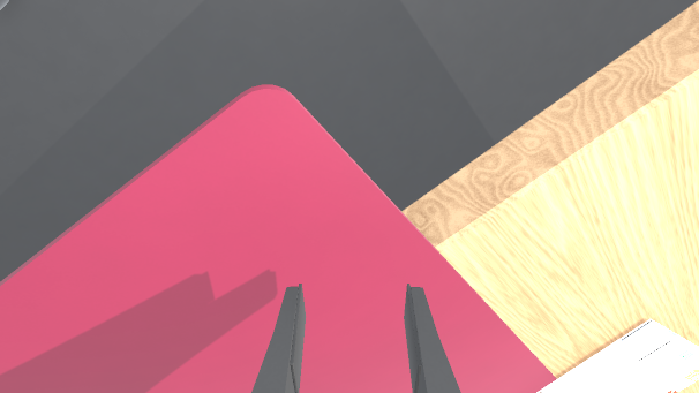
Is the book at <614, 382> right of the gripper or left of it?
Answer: Right
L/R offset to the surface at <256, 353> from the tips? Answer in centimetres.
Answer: Left by 3.7 cm
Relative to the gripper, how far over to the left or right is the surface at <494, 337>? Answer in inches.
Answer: Right by 3.0 in
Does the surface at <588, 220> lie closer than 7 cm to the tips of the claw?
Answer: No
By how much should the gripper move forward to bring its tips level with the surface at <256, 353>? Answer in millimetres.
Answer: Approx. 24 mm
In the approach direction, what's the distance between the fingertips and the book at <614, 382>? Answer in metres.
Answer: Approx. 0.072 m
